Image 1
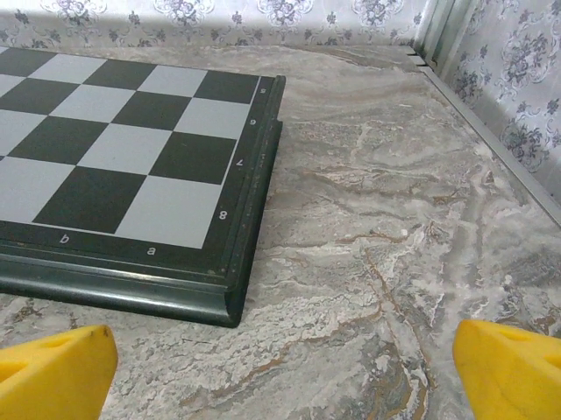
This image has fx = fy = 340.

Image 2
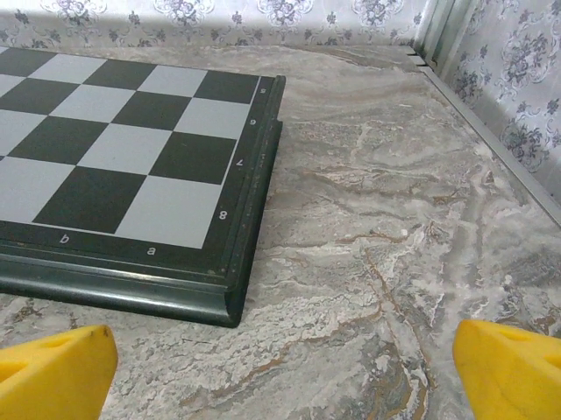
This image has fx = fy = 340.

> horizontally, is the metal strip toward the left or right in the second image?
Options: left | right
right
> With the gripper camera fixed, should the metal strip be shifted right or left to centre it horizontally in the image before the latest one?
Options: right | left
left
